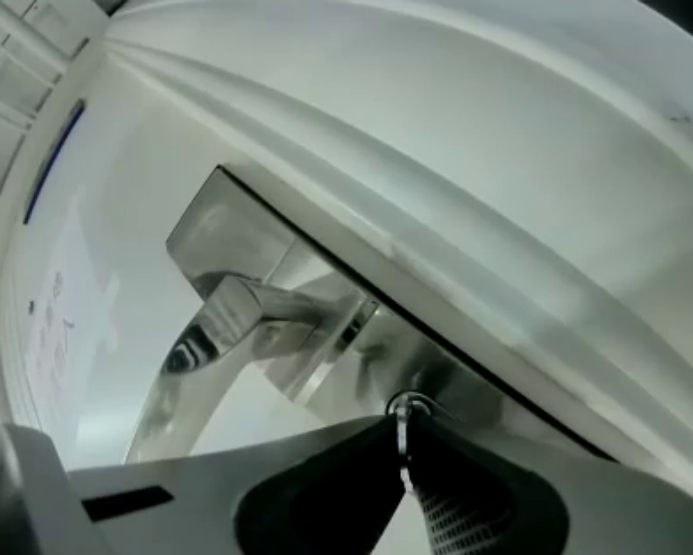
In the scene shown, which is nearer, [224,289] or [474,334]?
[224,289]

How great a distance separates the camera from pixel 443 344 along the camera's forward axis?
10.9 cm

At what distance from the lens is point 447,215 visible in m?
0.09

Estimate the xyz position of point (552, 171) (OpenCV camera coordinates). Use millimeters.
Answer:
(70, -39, 73)

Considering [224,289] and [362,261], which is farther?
[362,261]

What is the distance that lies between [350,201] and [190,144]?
18.1 cm

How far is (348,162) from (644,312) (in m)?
0.13

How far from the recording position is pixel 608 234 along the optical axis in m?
0.06

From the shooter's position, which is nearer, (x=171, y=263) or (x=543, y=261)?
(x=543, y=261)

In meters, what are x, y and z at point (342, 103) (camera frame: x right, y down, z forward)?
(-0.004, -0.079, 0.113)

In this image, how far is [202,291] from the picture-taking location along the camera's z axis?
163mm

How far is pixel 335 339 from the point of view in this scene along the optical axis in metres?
0.12

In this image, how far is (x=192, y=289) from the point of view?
0.574ft

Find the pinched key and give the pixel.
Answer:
[406, 431]

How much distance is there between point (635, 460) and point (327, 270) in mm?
181

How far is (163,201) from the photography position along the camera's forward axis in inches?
8.02

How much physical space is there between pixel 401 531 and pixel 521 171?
17.8cm

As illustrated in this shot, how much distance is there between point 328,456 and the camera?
0.07m
